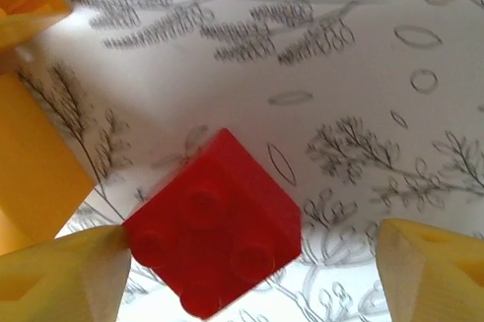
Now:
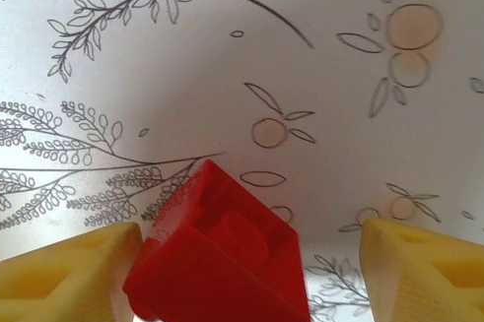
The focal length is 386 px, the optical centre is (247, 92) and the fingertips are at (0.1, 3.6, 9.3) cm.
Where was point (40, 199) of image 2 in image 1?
[174, 20]
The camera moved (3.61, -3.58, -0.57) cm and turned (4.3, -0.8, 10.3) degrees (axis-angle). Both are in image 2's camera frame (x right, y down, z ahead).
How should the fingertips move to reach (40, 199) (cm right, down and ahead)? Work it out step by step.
Match in image 1: (174, 20)
Lens distortion: small
Corrected for the turn = (174, 20) rotated by (-4.3, 0.8, -10.3) degrees = (171, 63)
Parallax in y = 63 - 199 = -136 px
Pixels from centre = 63 - 92 = -29 px
Depth = (focal length * move down - pixels from centre * move ahead) / parallax = (386 * (-3.58) - (-29) * (-0.57)) / (-136) = (-1381.88 - 16.53) / (-136) = -1398.41 / (-136) = 10.3 cm
Right of the camera = (x - centre x) * depth / focal length = (40 - 247) * 10.3 / 386 = -5.5 cm
Down from the camera = (y - centre y) * depth / focal length = (199 - 92) * 10.3 / 386 = 2.9 cm
From the fingertips = (right, down, depth) - fingertips = (-5.5, 2.9, 10.3) - (0.1, 3.6, 9.3) = (-5.6, -0.7, 1.0) cm
Would closing now pinch that exact spot? no
